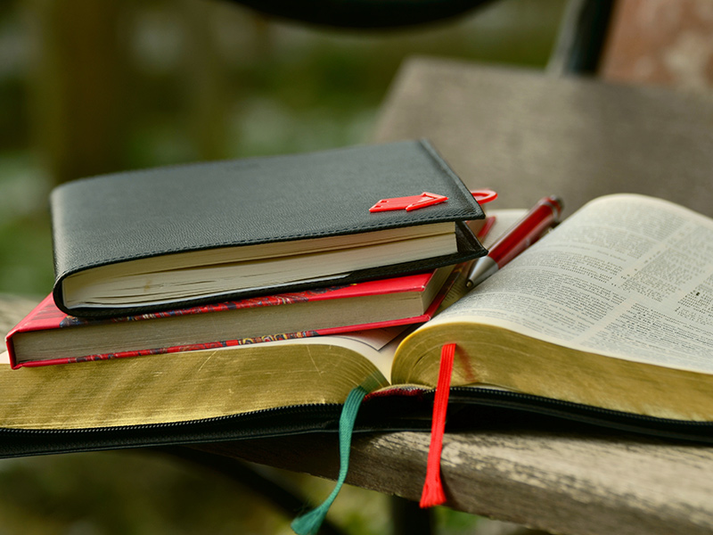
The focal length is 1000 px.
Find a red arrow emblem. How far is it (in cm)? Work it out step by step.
Pixel: (408, 202)
Edge pixels: (369, 209), (446, 197)
Span in the image = sqrt((446 - 369)**2 + (209 - 197)**2) = 78 px
Actual span ~ 2.3 cm
Distance = focal length * actual span / span in the image = 1000 * 2.3 / 78 = 29.5 cm
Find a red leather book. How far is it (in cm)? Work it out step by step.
Pixel: (226, 320)
Edge pixels: (9, 345), (444, 295)
Span in the image = sqrt((444 - 9)**2 + (345 - 295)**2) = 438 px
Actual span ~ 12.5 cm
Distance = focal length * actual span / span in the image = 1000 * 12.5 / 438 = 28.5 cm
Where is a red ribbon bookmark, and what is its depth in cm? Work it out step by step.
Pixel: (438, 431)
Edge pixels: (430, 506), (447, 343)
Span in the image = sqrt((447 - 430)**2 + (506 - 343)**2) = 164 px
Actual span ~ 4.3 cm
Distance = focal length * actual span / span in the image = 1000 * 4.3 / 164 = 26.2 cm
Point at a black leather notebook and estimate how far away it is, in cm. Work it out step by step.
Pixel: (254, 226)
Edge pixels: (54, 251), (475, 201)
Span in the image = sqrt((475 - 54)**2 + (251 - 201)**2) = 424 px
Actual span ~ 12.3 cm
Distance = focal length * actual span / span in the image = 1000 * 12.3 / 424 = 29.0 cm
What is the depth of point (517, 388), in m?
0.26
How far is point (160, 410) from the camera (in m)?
0.28
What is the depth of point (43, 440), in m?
0.28
